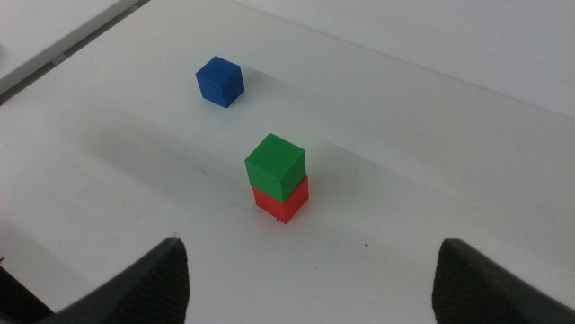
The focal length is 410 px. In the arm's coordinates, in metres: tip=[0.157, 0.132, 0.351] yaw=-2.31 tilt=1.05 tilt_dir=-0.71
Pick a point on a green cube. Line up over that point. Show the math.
Green cube: pixel (276, 160)
Spot straight below the gripper: below the image
Gap right in the image ≈ -0.033 m
Gap up in the image ≈ 0.244 m
Image right, in the arm's axes = (cos(yaw), sin(yaw)) = (cos(-2.31), sin(-2.31)) = (-0.674, -0.739)
Image up, in the arm's axes = (-sin(yaw), cos(yaw)) = (0.739, -0.674)
Move = gap right × image right + gap up × image up = -0.033 × (-0.674, -0.739) + 0.244 × (0.739, -0.674) = (0.203, -0.140) m
Target = tip + move = (0.157, 0.132) + (0.203, -0.140) = (0.360, -0.008) m
Distance to move = √(0.203² + (-0.140)²) = 0.247 m
Lined up before moving (within 0.02 m)? 0.247 ≥ 0.02, so no
